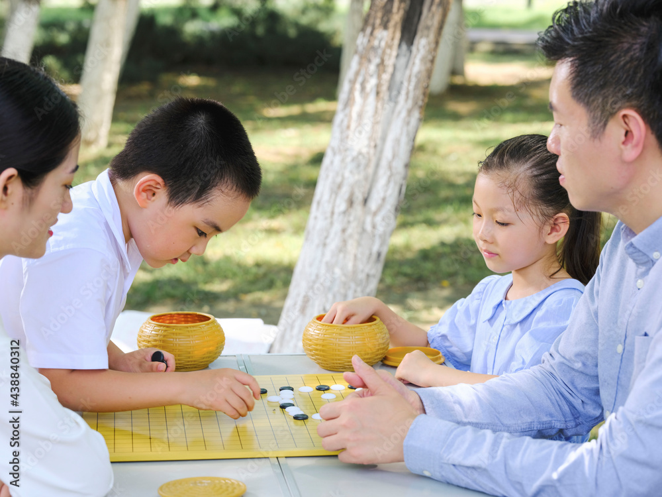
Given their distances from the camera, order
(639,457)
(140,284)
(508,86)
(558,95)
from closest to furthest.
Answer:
(639,457), (558,95), (140,284), (508,86)

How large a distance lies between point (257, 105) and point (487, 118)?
4.67m

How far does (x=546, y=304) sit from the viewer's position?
7.00 ft

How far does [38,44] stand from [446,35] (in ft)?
30.4

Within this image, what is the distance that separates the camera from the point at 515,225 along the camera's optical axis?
2.18m

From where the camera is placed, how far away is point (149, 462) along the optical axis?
4.91 ft

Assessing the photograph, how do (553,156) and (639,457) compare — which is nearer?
(639,457)

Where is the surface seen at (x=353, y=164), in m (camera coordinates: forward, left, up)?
(3.78, -0.12, 0.45)

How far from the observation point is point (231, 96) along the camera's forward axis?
15.3 metres

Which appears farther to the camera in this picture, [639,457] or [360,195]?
[360,195]

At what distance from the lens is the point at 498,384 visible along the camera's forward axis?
1781 millimetres

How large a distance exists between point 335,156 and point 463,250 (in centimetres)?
362

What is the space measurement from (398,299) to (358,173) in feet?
8.49

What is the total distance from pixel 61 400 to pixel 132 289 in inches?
186

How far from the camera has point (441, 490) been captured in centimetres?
142

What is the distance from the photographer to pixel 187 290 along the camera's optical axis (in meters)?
6.27

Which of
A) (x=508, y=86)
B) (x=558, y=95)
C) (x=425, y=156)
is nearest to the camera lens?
(x=558, y=95)

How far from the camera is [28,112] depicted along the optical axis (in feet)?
4.67

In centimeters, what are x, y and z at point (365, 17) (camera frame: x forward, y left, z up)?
(382, -19, 126)

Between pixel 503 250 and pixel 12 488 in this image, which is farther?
pixel 503 250

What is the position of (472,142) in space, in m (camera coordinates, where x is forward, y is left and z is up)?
(11.52, -2.32, 1.74)

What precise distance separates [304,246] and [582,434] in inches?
90.7

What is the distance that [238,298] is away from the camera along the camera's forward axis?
620 centimetres
